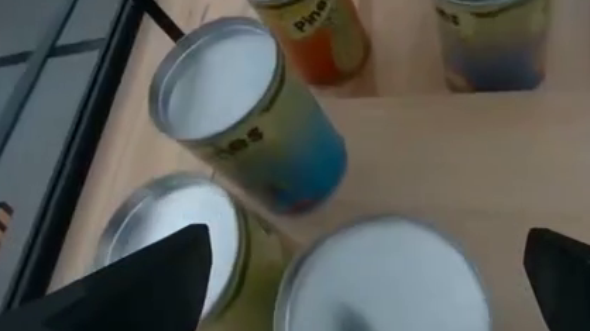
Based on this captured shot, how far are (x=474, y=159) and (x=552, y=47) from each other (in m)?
0.122

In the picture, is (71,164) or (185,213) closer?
(185,213)

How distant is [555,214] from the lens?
0.204 meters

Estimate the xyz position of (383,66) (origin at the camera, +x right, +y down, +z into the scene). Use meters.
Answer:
(0.066, -0.074, 0.338)

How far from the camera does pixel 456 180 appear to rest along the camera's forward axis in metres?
0.231

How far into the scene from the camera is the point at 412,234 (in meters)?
0.138

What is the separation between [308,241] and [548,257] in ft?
0.537

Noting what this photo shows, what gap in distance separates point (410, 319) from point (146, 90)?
370 millimetres

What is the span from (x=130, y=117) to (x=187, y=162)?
9.4 centimetres

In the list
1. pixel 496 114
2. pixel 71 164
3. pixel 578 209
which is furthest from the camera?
pixel 71 164

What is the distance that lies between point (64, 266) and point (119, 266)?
0.328m

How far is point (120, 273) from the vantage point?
0.261 ft

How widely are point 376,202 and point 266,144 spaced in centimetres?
7.7

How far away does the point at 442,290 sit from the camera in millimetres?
129

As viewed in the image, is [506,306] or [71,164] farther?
[71,164]

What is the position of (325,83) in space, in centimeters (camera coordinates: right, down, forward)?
(2.4, -6.1, 34.4)

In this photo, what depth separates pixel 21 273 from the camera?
36.6cm

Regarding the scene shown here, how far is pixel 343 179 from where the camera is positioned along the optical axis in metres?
0.258

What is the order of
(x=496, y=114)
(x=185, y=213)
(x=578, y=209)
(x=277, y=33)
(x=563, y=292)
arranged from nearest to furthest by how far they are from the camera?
1. (x=563, y=292)
2. (x=185, y=213)
3. (x=578, y=209)
4. (x=496, y=114)
5. (x=277, y=33)

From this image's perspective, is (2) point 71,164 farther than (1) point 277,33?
Yes

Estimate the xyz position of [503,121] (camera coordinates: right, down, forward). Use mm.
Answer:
(112, -23, 235)

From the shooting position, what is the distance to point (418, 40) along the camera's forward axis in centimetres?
33.6

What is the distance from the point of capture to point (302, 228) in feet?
0.832
